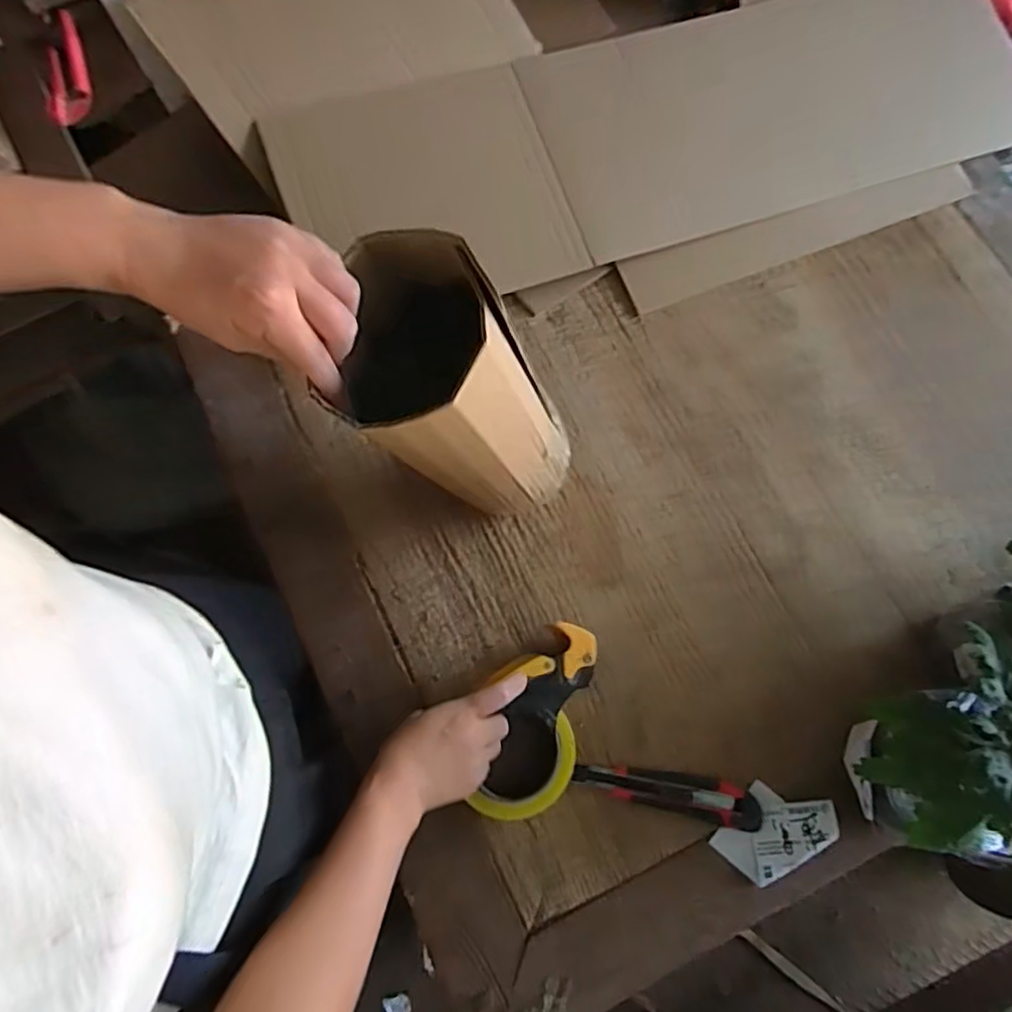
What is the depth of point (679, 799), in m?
0.599
